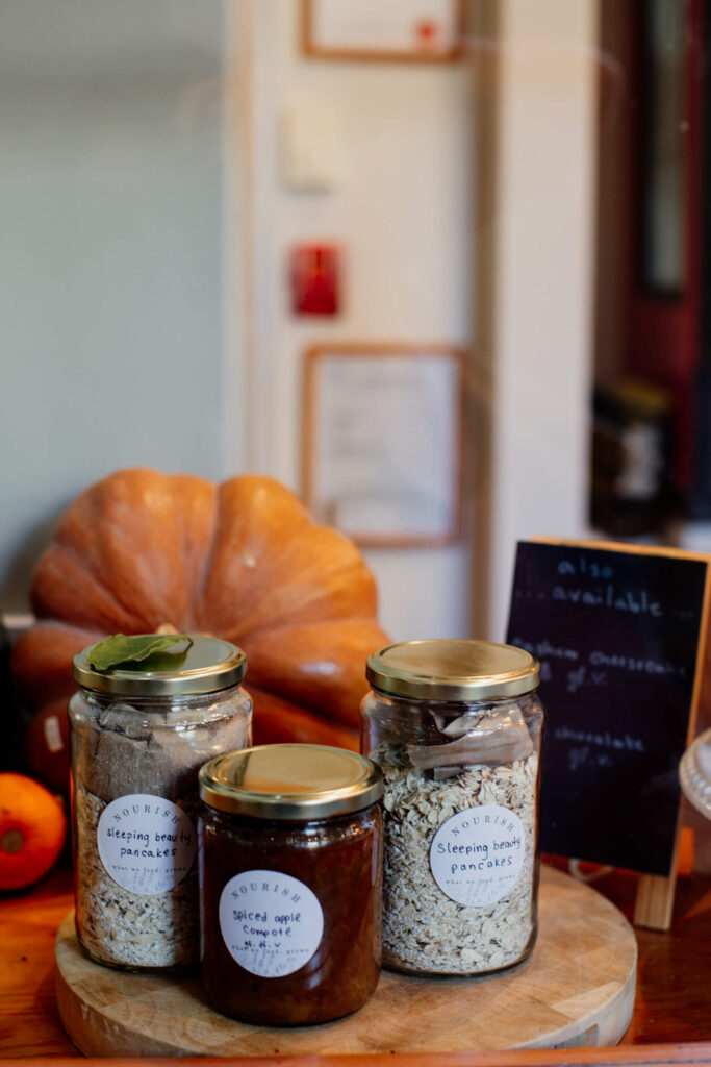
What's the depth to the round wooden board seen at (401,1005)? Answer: 33.2 in
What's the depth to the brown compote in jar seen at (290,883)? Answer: 31.4 in
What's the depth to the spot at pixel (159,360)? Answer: 48.4 in
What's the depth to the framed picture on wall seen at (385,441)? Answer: 93.4 in
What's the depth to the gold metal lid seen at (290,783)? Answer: 31.8 in
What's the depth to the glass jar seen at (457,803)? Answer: 33.4 in
